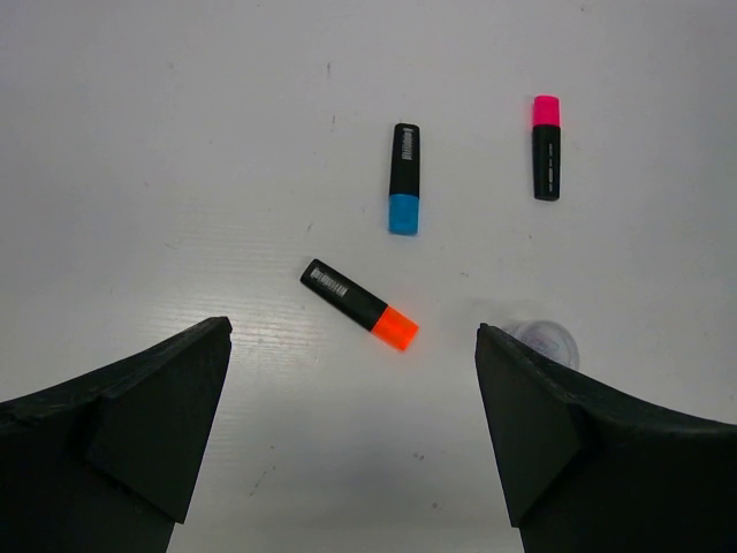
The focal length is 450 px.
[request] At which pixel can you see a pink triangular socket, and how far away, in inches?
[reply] I don't see the pink triangular socket anywhere in the frame.
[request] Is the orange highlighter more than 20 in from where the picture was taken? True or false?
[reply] false
